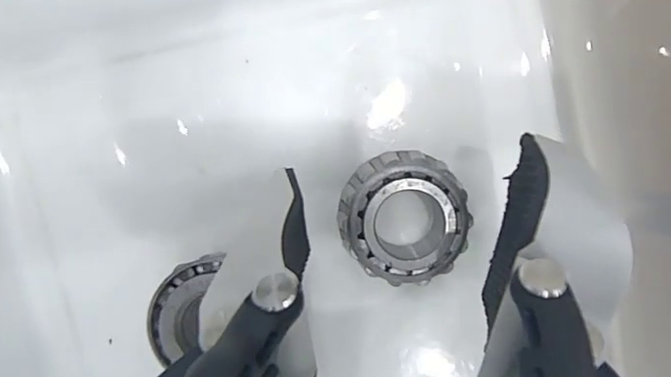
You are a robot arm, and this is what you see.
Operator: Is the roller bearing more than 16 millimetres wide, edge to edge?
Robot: yes
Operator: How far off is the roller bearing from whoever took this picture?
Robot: 134 millimetres
